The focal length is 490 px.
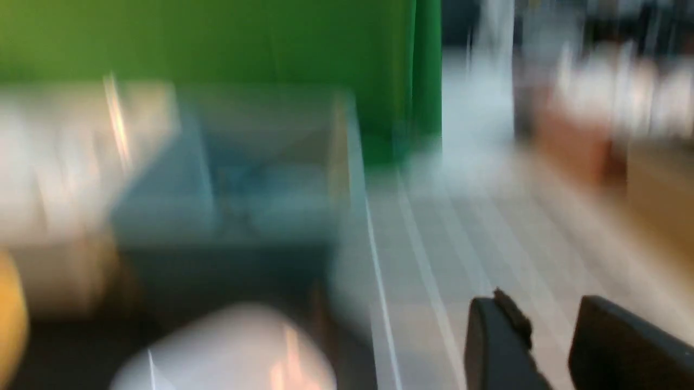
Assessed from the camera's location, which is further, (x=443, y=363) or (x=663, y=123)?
(x=663, y=123)

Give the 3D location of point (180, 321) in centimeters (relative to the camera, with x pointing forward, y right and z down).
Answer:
(42.4, -15.2, 10.1)

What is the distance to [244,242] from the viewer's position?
402mm

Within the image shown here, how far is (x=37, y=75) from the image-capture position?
2.080 ft

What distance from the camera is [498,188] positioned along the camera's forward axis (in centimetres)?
66.4

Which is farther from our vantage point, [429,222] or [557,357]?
[429,222]

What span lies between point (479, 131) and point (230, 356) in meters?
0.65

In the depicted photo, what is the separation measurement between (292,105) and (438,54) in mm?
206

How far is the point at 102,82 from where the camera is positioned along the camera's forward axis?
0.65m

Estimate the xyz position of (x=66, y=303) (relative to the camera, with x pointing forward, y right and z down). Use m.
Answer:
(0.434, -0.255, 0.087)

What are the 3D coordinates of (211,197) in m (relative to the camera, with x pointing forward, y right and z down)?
(0.622, -0.185, -0.008)

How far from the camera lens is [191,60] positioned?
0.64 m

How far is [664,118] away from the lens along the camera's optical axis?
574 millimetres

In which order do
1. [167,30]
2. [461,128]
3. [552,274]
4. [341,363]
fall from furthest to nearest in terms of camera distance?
[461,128], [167,30], [552,274], [341,363]

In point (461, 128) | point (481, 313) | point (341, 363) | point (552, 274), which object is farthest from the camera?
point (461, 128)

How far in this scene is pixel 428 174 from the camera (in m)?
0.71

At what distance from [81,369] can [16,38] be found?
0.46m

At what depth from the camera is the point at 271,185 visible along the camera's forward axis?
650 mm

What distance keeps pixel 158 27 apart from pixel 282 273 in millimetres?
388

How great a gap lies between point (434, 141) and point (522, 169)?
0.452 ft

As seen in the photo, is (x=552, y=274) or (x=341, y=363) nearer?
(x=341, y=363)

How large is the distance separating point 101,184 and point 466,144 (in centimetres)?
54.1

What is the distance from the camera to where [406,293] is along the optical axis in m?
0.46
